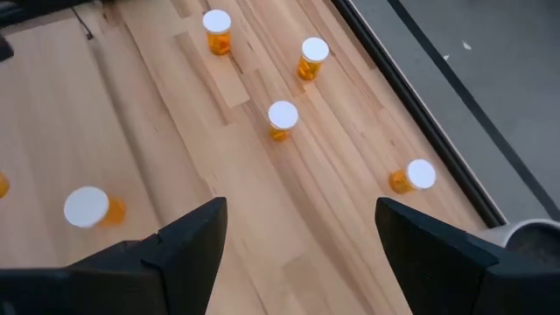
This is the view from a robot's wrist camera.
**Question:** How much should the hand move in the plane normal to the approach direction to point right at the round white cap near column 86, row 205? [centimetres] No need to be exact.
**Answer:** 23 centimetres to the left, 11 centimetres down

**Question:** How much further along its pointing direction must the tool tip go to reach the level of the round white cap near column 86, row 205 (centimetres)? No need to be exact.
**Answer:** Roughly 19 centimetres

